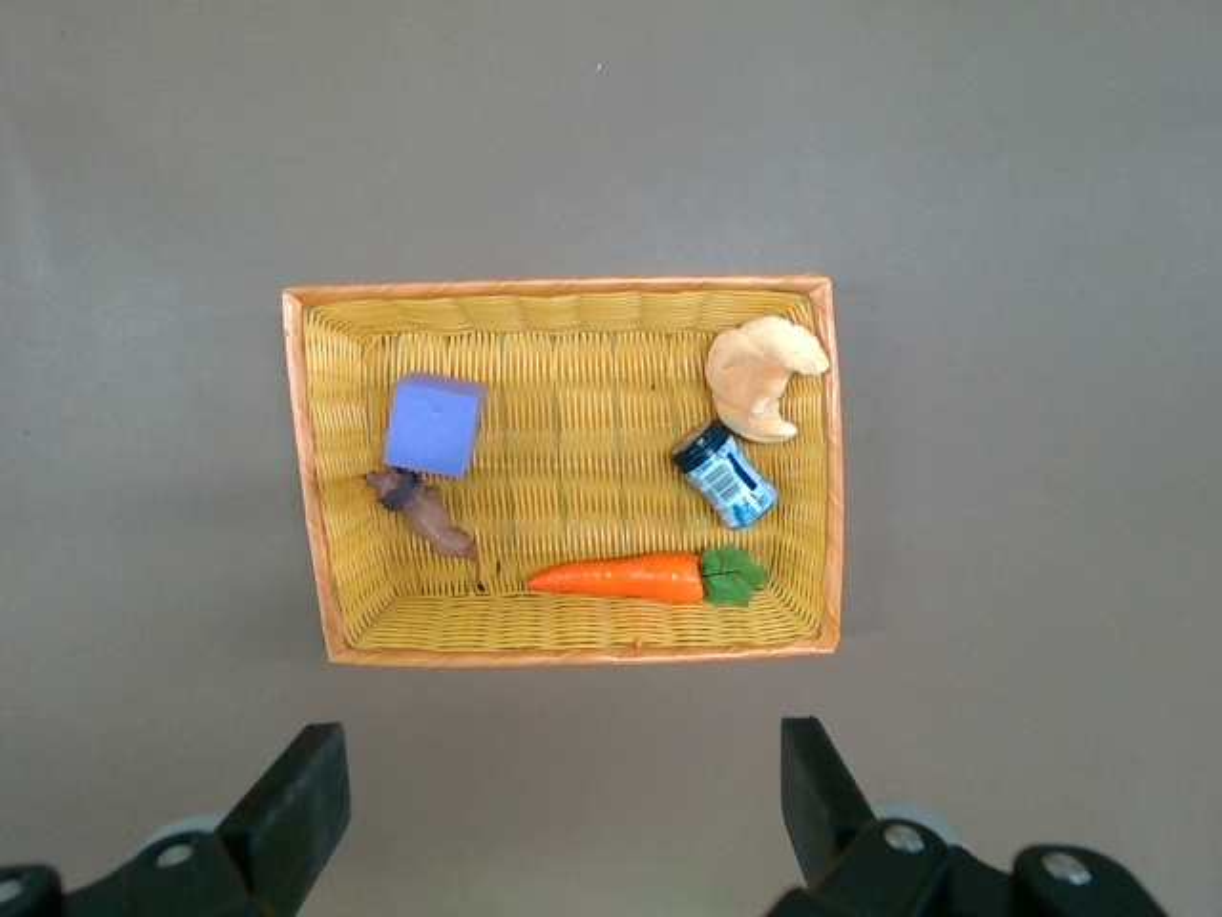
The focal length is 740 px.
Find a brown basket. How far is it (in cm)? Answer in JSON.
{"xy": [587, 363], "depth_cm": 59.1}
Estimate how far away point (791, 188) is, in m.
0.576
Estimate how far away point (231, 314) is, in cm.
58.9
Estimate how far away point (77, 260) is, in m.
0.583
